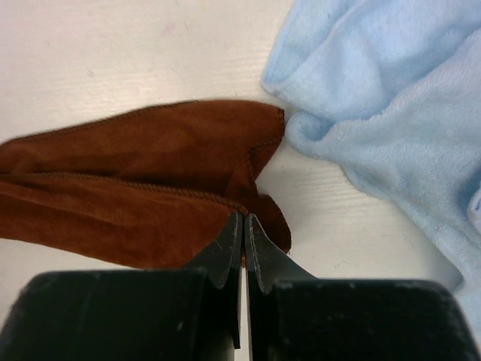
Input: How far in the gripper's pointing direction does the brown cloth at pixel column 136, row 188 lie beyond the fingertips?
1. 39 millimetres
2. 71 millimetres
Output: 2.
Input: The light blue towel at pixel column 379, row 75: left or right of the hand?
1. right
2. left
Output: 1.
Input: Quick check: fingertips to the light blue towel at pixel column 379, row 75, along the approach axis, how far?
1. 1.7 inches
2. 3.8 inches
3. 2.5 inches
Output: 2.
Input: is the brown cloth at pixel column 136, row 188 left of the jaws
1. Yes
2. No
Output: 1.
